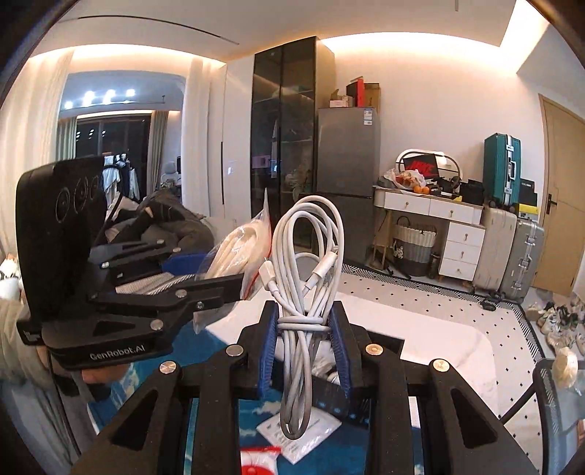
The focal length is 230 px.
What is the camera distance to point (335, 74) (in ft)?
6.488

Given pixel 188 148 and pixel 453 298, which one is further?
pixel 188 148

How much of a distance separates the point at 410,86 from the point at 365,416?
2.697 meters

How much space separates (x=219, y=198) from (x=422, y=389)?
3.826 meters

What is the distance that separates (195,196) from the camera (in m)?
3.437

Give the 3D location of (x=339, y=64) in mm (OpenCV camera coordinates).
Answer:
(455, -2219, 1935)

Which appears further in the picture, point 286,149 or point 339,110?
point 286,149

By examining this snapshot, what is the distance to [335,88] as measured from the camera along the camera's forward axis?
208.0 cm

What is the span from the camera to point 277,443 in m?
0.204

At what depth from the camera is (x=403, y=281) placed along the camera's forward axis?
2.175m

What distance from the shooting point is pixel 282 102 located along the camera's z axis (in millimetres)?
2264

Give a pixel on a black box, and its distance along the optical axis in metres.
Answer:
[329,396], 0.256 metres

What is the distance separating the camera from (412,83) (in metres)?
1.667

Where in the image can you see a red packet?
(257, 462)

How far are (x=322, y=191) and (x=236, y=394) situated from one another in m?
2.280

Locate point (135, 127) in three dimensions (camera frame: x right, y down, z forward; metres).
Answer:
(-3.497, -2.628, 3.213)

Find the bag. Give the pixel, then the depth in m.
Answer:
(238, 251), 0.122 m

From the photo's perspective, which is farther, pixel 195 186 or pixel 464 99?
pixel 195 186

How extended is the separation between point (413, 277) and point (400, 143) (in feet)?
4.817

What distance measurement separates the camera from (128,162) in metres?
3.378

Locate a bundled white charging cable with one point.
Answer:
(305, 277)
